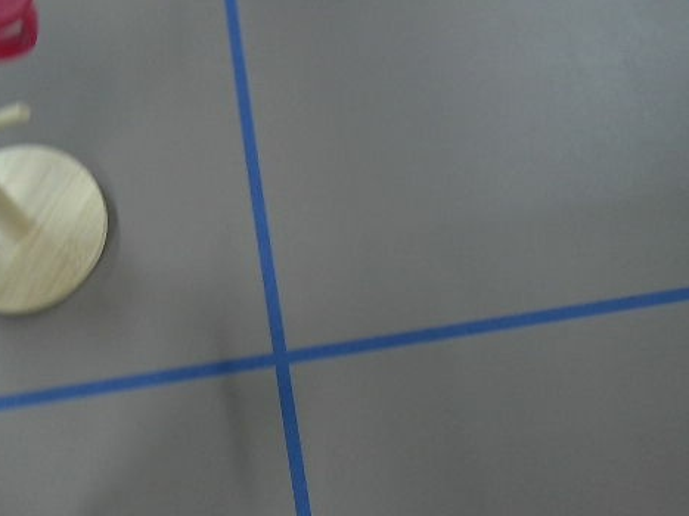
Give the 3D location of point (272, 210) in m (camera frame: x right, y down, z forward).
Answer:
(-0.060, -0.039, 0.565)

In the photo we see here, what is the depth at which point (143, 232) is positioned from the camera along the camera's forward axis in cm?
55.3

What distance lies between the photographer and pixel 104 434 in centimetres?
48.8

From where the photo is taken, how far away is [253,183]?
1.884 ft

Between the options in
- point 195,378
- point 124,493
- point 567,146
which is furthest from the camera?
point 567,146

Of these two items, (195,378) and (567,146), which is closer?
(195,378)

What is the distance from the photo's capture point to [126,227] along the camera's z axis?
1.819 feet

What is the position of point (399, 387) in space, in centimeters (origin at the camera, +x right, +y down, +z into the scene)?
(4.1, 9.6, 51.2)

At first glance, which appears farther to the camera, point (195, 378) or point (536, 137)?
point (536, 137)

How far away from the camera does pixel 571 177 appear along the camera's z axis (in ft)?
1.925

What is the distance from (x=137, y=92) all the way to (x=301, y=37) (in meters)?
0.156

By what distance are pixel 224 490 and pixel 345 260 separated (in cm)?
19.8

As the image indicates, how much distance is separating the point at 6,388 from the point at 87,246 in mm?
123

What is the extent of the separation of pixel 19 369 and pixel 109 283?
0.092m

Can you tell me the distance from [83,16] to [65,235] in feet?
0.755

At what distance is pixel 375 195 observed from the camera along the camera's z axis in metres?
0.574

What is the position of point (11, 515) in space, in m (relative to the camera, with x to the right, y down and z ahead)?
(-0.234, 0.181, 0.464)

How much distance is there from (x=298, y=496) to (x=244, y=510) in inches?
1.56

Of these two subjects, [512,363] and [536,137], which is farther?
[536,137]

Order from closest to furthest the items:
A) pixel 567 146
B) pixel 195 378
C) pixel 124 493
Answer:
pixel 124 493 < pixel 195 378 < pixel 567 146

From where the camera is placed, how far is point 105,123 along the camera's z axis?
1.946 ft

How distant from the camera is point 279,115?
601mm

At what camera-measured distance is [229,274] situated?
1.776 feet
